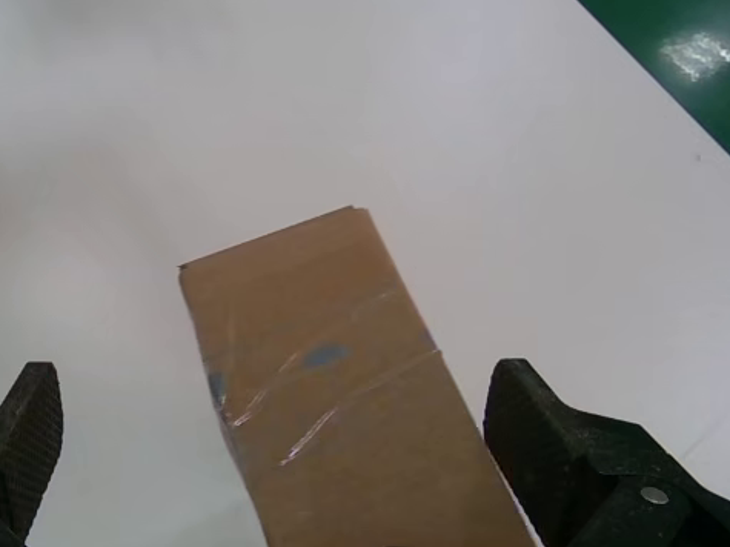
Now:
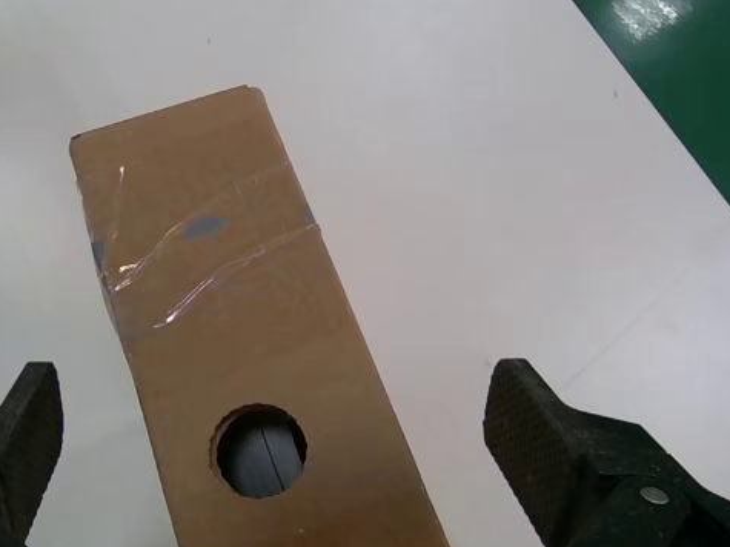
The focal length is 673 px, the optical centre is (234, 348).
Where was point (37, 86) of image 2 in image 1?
[114, 183]
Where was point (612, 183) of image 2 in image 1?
[705, 251]
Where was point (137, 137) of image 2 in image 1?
[247, 264]
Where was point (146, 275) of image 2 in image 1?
[266, 409]
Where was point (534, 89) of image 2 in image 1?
[611, 160]
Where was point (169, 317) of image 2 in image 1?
[292, 453]
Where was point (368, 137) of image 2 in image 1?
[442, 216]
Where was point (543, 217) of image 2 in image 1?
[633, 290]
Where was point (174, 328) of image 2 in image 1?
[298, 464]
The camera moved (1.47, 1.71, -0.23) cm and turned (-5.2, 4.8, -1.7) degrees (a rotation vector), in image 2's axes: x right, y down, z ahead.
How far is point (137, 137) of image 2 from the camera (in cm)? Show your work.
Same point in image 1: (247, 264)
Lens distortion: small
Without the rotation = (247, 264) rotated by (5.2, -4.8, 1.7) degrees = (194, 200)
Disparity in y = 200 - 137 = 63 px
Pixels from centre = 200 - 348 = -148 px
Depth = (focal length * move down - pixels from centre * move ahead) / disparity = (673 * 1.71 - (-148) * (-0.23)) / 63 = (1150.83 - 34.04) / 63 = 1116.79 / 63 = 17.7 cm
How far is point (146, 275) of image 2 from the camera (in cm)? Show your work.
Same point in image 1: (266, 409)
Lens distortion: small
Without the rotation = (266, 409) rotated by (5.2, -4.8, 1.7) degrees = (209, 348)
Disparity in y = 348 - 275 = 73 px
Pixels from centre = 348 - 348 = 0 px
Depth = (focal length * move down - pixels from centre * move ahead) / disparity = (673 * 1.71 - 0 * (-0.23)) / 73 = (1150.83 - 0) / 73 = 1150.83 / 73 = 15.8 cm
